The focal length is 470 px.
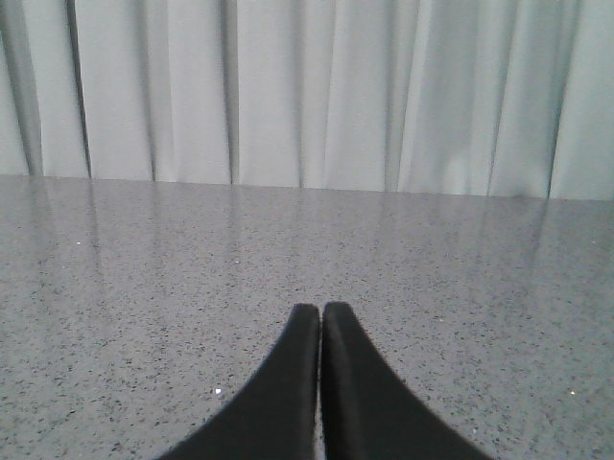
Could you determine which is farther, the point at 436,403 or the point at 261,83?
the point at 261,83

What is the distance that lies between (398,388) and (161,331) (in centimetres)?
31.2

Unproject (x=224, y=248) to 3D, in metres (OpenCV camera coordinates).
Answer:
(-0.079, 0.043, 0.524)

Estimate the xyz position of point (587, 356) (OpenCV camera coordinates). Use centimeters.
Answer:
(21.0, 10.5, 34.4)

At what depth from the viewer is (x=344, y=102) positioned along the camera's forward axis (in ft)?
2.405

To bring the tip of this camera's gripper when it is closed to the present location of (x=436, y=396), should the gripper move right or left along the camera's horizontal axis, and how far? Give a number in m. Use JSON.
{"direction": "right", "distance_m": 0.086}

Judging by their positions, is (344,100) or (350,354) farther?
(344,100)

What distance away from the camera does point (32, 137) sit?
81.8 cm

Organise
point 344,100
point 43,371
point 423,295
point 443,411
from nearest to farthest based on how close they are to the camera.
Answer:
point 443,411, point 43,371, point 423,295, point 344,100

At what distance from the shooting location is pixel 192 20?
2.342 ft

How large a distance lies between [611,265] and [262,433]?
1.806ft

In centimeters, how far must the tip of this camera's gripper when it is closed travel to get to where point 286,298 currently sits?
29.9

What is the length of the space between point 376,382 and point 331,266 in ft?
1.322

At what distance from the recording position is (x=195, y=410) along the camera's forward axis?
28.1 centimetres

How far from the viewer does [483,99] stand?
739 millimetres

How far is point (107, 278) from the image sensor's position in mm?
446

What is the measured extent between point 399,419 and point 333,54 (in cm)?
69.0

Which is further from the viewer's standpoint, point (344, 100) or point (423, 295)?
point (344, 100)

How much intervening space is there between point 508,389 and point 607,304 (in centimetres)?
18.0

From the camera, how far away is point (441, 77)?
71.8 centimetres

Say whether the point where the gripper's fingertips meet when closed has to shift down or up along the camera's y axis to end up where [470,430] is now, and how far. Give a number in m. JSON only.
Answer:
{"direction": "down", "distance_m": 0.093}

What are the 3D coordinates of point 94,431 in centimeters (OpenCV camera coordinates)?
(-11.1, 12.3, 26.4)

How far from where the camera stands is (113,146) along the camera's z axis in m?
0.792

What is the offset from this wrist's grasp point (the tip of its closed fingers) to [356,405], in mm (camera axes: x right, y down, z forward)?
(9, 0, -47)

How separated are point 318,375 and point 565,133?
77.0cm

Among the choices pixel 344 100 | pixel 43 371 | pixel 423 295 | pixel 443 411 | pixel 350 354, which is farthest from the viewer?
pixel 344 100

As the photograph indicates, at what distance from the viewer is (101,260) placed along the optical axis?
486 mm
